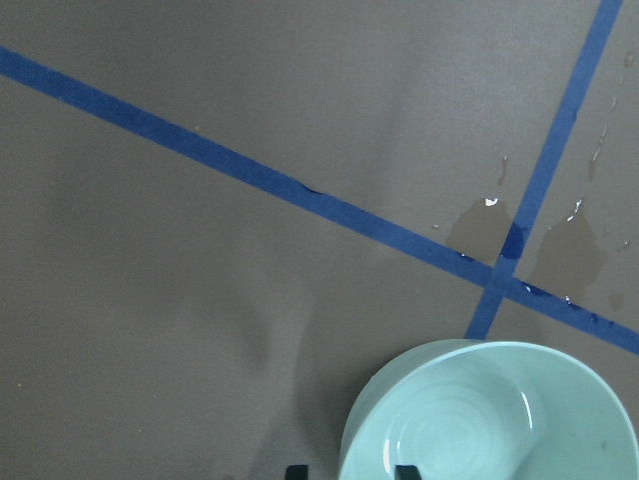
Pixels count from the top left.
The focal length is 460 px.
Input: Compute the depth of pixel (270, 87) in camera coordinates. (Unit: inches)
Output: 7.6 inches
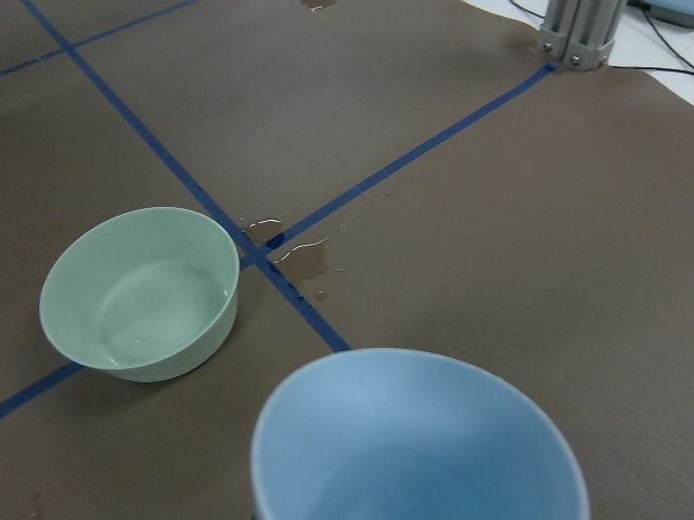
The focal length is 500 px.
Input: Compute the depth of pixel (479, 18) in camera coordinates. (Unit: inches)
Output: 22.8 inches
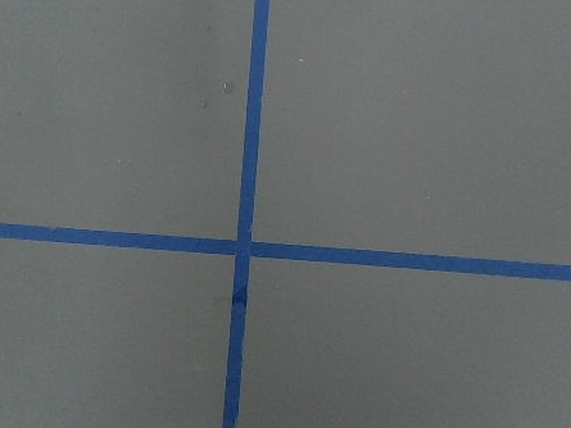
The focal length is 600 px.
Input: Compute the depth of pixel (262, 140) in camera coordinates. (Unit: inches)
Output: 15.7 inches
